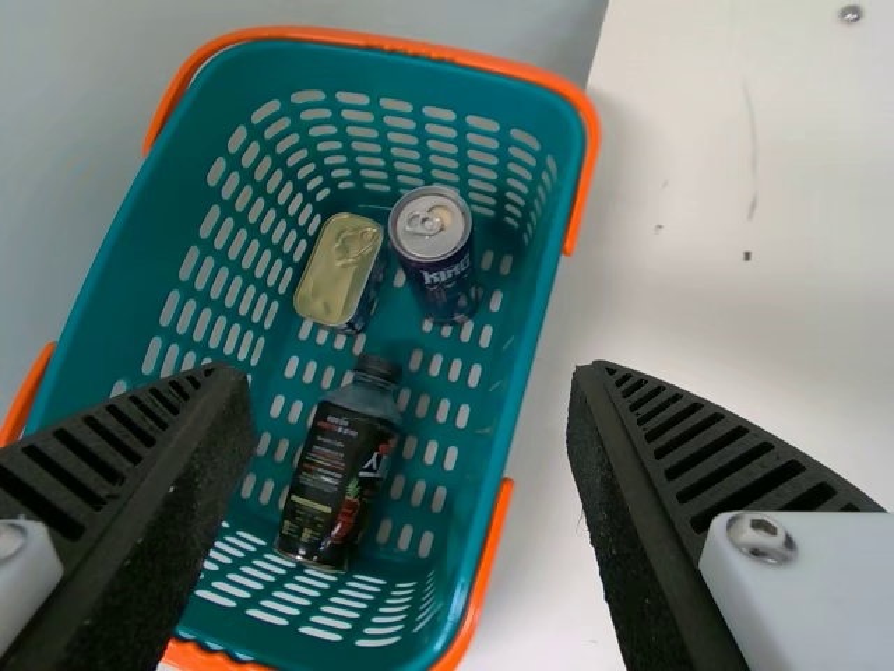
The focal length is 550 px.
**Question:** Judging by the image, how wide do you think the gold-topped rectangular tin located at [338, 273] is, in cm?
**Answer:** Probably around 6.5 centimeters.

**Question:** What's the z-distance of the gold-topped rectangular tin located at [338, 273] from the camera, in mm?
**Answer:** I'd estimate 467 millimeters.

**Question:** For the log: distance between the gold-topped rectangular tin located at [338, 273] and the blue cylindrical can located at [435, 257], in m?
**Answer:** approx 0.142 meters

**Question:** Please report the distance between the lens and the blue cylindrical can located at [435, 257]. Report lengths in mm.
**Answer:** I'd estimate 353 millimeters.

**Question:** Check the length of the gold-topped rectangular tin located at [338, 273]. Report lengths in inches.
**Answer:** It measures roughly 4.0 inches.

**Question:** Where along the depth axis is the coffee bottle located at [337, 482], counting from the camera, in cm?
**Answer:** Estimated at 40.1 centimeters.

